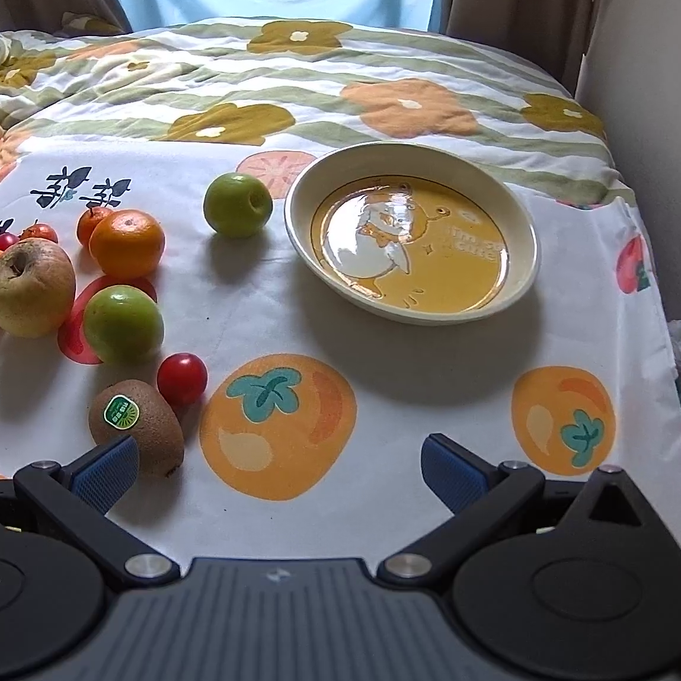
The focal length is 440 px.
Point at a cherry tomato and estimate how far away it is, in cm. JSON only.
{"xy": [182, 373], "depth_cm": 26.2}
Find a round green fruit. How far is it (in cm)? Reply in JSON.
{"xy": [239, 205], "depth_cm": 32.3}
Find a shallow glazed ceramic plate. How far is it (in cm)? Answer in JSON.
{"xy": [410, 232], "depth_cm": 34.2}
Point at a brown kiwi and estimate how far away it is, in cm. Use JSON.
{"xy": [156, 429], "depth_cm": 23.3}
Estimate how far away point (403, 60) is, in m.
0.923
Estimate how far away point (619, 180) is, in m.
0.652
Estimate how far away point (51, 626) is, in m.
0.040
